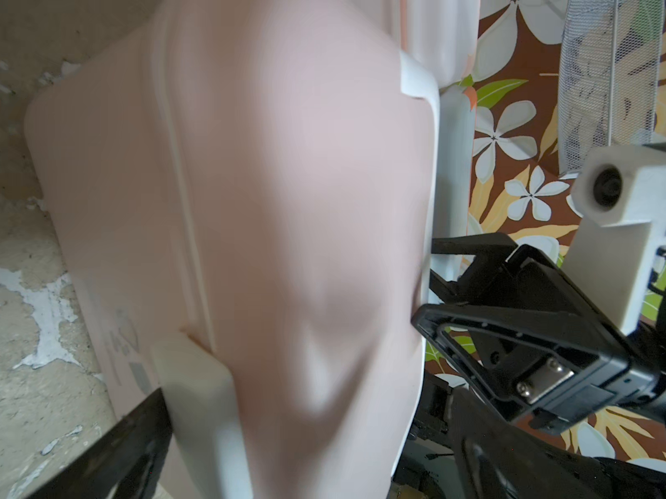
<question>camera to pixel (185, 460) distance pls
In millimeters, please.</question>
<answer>85 millimeters or so.</answer>
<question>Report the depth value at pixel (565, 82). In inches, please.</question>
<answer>Its depth is about 20.4 inches.</answer>
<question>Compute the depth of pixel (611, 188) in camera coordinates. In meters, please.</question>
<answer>It's 0.153 meters away.</answer>
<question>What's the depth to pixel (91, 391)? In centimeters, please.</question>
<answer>It's 15.6 centimeters away.</answer>
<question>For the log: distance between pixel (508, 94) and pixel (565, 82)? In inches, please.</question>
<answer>3.3 inches or so.</answer>
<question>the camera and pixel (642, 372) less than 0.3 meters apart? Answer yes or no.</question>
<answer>yes</answer>
